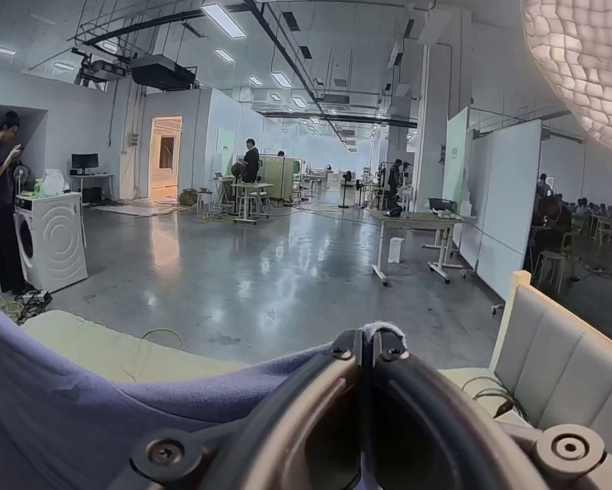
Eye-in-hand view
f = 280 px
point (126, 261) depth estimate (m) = 3.17
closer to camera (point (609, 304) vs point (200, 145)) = point (609, 304)
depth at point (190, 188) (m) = 6.81
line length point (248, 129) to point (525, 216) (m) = 6.81
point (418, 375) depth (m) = 0.07
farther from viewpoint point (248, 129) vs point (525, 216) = point (248, 129)
